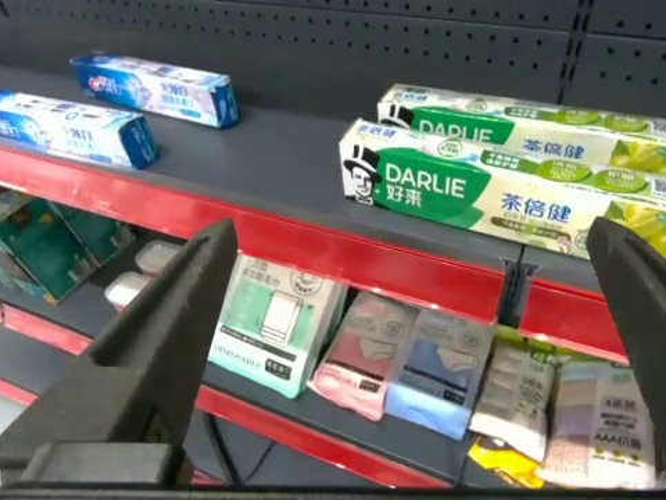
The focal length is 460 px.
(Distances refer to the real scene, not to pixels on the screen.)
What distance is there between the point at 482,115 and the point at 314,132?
0.531 feet

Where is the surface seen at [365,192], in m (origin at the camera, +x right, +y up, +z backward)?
(0.024, 0.042, -0.331)

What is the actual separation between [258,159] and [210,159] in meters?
0.045

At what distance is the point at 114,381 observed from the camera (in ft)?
0.257

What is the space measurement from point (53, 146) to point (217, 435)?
756 mm

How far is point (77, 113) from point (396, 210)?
0.289 m

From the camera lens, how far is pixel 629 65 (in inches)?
16.64

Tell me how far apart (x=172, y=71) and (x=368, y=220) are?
0.881ft

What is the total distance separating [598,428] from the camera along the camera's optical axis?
1.739ft

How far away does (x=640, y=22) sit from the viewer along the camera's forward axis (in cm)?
39.9

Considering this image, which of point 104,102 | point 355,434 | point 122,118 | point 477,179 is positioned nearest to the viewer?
point 477,179

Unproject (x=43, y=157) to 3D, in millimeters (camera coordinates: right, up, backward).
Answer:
(-259, 83, -434)

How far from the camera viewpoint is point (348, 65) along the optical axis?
1.812ft

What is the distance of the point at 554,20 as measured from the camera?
43.2 cm

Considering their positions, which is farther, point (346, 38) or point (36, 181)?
point (346, 38)

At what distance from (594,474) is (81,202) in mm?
615

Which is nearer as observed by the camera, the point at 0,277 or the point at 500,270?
the point at 500,270

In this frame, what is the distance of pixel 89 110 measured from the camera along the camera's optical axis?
0.409 m

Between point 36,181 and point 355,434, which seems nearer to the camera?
point 36,181

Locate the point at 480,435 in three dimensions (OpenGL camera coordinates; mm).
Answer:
(202, -253, -605)

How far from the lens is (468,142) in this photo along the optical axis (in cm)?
29.4

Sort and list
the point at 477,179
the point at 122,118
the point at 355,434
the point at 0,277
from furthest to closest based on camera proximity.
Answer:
1. the point at 0,277
2. the point at 355,434
3. the point at 122,118
4. the point at 477,179

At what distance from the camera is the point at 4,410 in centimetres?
121.3
